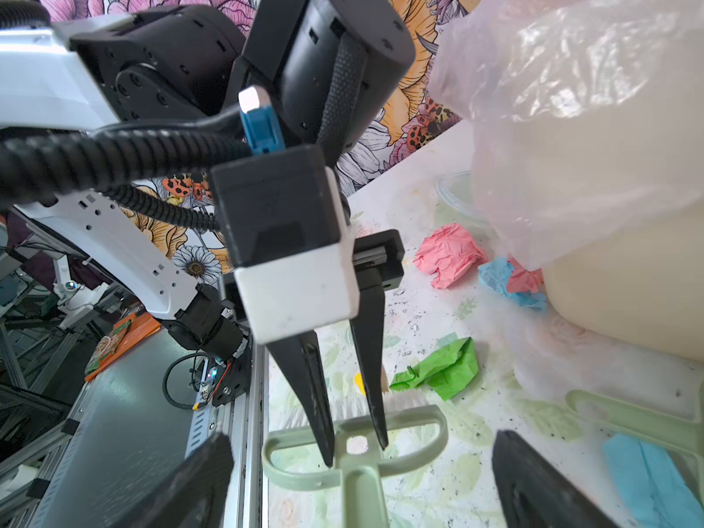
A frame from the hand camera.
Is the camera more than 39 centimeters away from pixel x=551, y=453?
no
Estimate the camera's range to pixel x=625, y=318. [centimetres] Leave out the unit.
23.2
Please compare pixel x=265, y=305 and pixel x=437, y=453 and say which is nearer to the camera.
pixel x=265, y=305
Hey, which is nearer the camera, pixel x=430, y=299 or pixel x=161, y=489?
pixel x=161, y=489
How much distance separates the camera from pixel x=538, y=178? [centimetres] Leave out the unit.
17.0
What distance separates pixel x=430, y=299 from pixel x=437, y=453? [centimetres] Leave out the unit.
27.4
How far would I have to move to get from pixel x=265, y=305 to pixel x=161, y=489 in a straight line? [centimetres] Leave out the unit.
4.6
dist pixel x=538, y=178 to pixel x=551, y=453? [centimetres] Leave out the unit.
21.6
